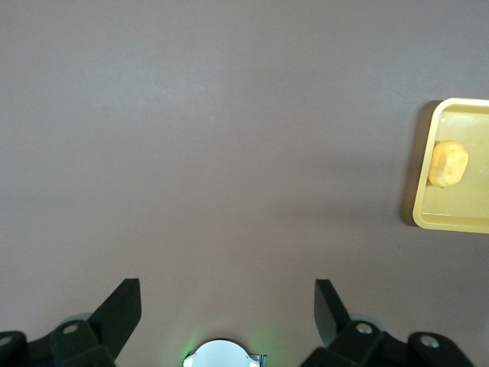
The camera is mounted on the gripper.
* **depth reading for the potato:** 560 mm
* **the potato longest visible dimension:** 89 mm
